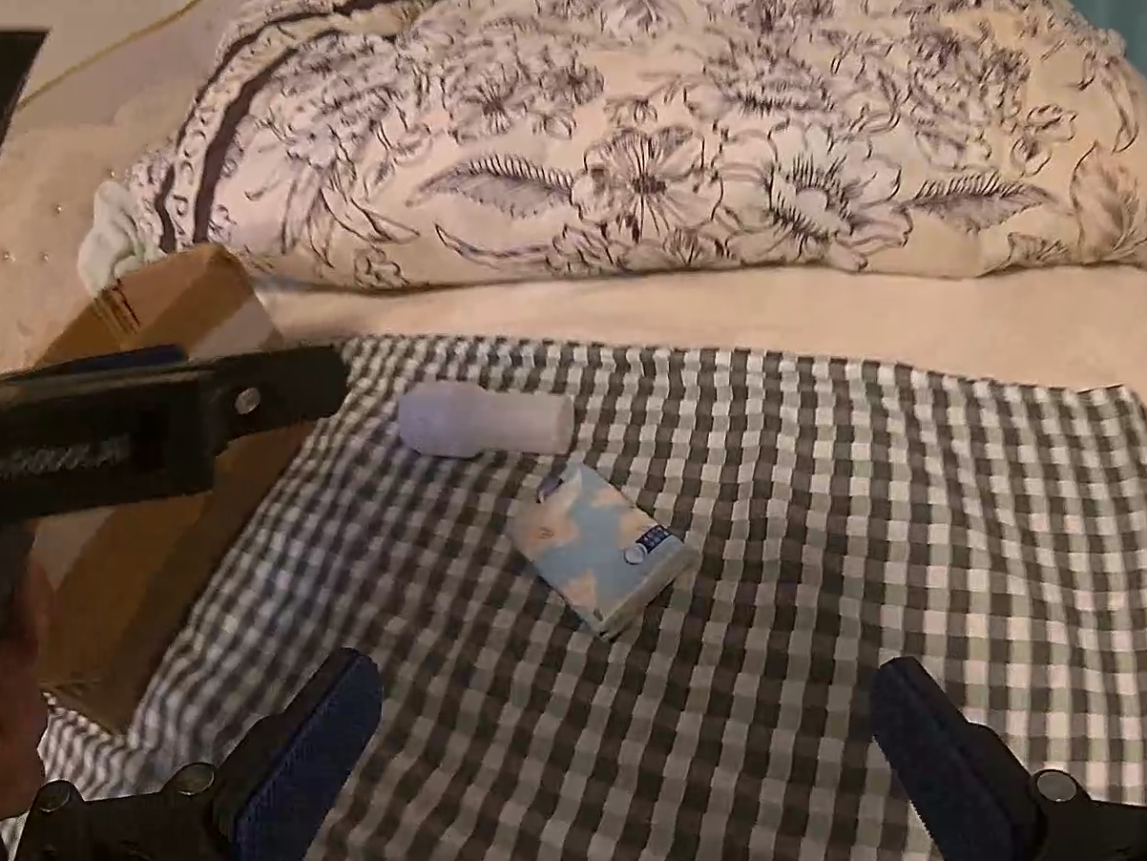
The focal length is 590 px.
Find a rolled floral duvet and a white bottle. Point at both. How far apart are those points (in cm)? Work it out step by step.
Rolled floral duvet: pixel (677, 114), depth ≈ 35.6 cm
White bottle: pixel (486, 419), depth ≈ 31.3 cm
Difference across the image ≈ 25.3 cm
Depth difference = 35.6 - 31.3 = 4.3 cm
Total distance = √(difference across the image² + depth difference²) = √(25.3² + 4.3²) = 25.7 cm
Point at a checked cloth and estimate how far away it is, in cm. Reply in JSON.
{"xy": [820, 658], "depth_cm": 21.8}
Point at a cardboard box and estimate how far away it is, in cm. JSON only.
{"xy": [180, 324], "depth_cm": 25.2}
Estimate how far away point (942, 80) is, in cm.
31.2
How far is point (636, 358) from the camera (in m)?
0.348
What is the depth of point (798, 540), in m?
0.251
